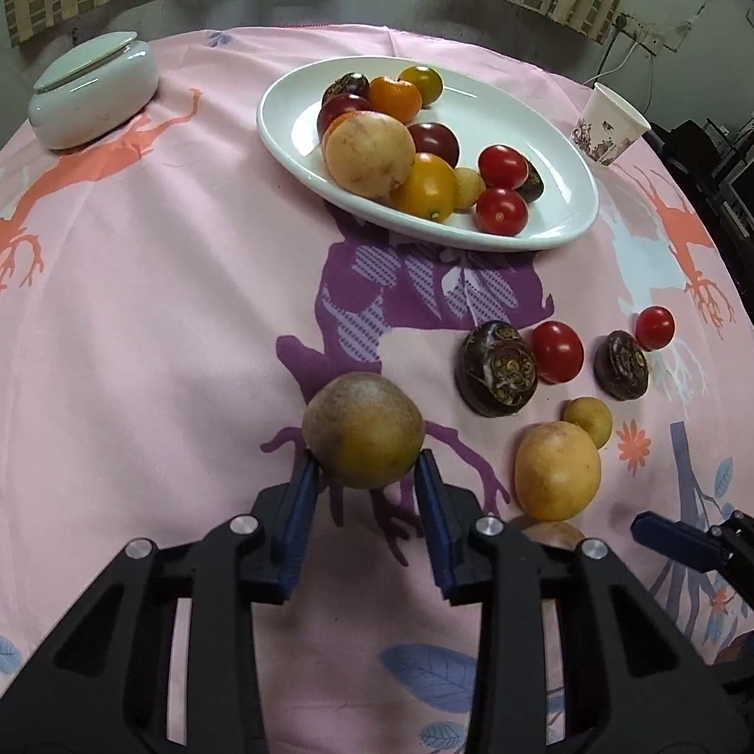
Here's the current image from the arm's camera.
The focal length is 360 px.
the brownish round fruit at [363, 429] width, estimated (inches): 1.4
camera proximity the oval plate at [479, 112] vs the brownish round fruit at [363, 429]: brownish round fruit
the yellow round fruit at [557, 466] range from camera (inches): 5.1
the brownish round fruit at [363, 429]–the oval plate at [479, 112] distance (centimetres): 31.9
